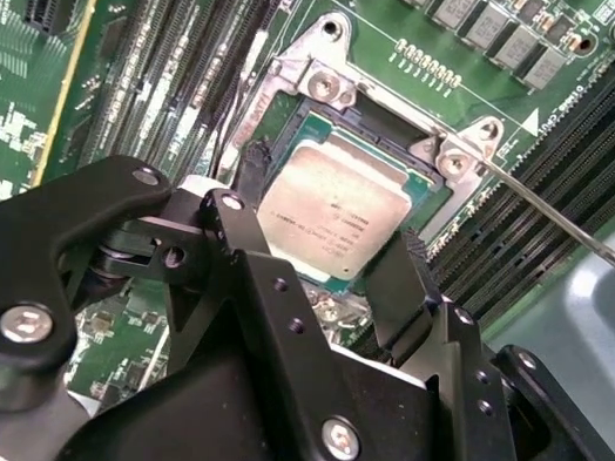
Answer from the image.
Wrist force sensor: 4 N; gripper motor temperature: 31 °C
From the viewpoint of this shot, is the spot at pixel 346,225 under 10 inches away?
yes

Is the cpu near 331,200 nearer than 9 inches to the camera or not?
yes

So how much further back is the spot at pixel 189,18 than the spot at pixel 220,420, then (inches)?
2.4

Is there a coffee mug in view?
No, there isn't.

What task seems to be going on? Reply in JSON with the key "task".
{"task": "installing or removing a CPU at a motherboard socket"}

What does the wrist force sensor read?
The wrist force sensor reads 4 N.

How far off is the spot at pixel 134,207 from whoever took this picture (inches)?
3.7

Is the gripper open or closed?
Partly open, fingers either side of the chip

